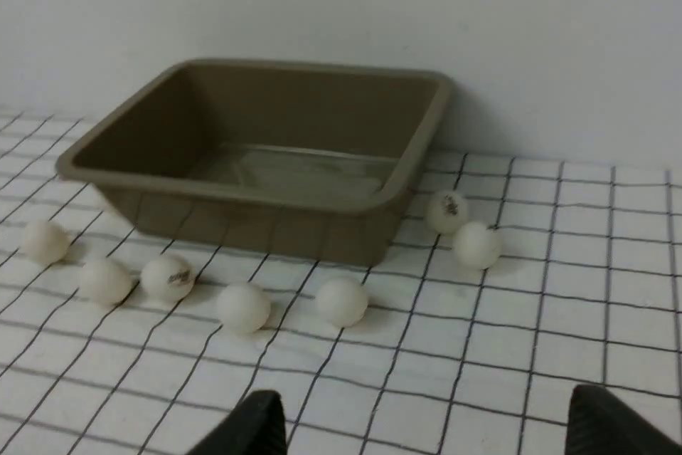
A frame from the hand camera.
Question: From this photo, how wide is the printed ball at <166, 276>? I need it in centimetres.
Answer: It measures about 3.7 cm.

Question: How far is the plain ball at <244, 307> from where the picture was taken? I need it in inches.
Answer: Maybe 17.8 in.

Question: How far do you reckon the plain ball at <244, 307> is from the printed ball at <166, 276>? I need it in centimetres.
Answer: About 7.2 cm, straight-line.

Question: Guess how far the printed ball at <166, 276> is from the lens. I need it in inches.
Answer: Estimated at 18.8 in.

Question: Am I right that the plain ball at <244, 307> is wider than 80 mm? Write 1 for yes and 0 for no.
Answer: 0

